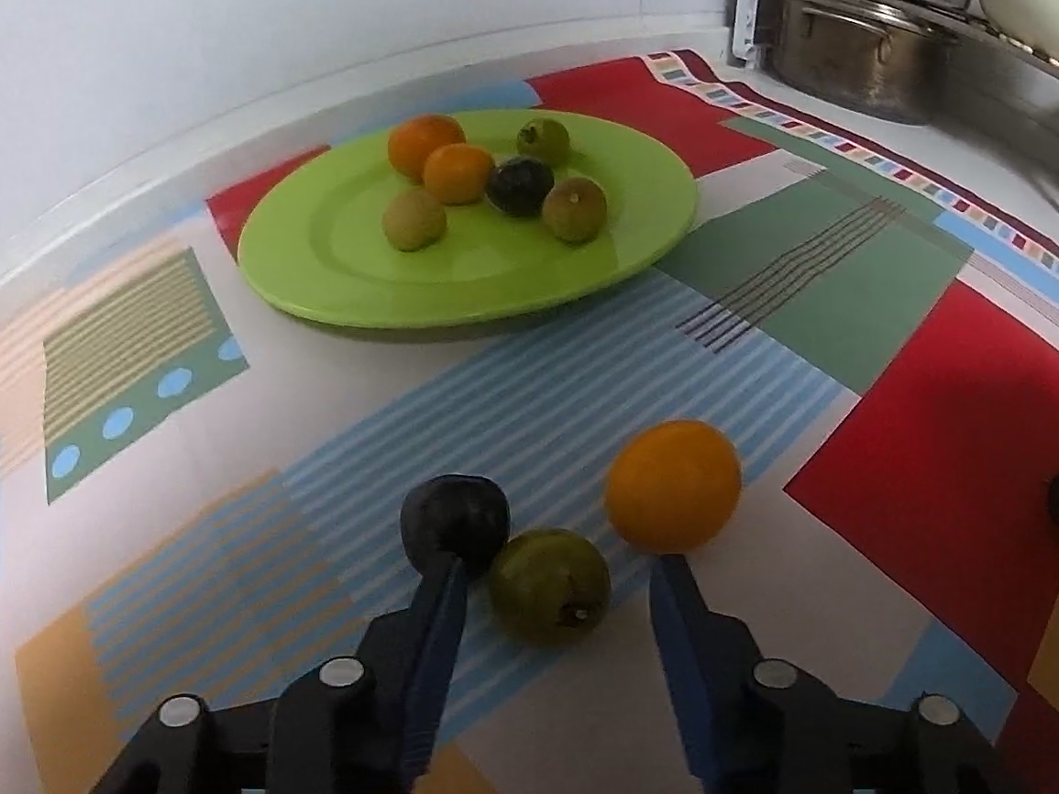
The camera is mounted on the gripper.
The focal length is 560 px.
Seen from the camera, the offset of the green plate located at (316, 256) from the large orange located at (673, 488) is 13.3cm to the left, 8.9cm up and 9.8cm forward.
In the photo, the large orange located at (673, 488) appears, relative to the small greenish fruit located at (413, 218), more to the right.
As the camera sees it, getting the green fruit located at (551, 578) to the green plate located at (316, 256) takes a move of 10.5cm to the left, 10.7cm up and 11.1cm forward.
toward the small greenish fruit located at (413, 218), the camera-relative depth direction for the green fruit located at (551, 578): farther
In image terms, the vertical direction the green fruit located at (551, 578) must move to reach the small greenish fruit located at (413, 218) is up.
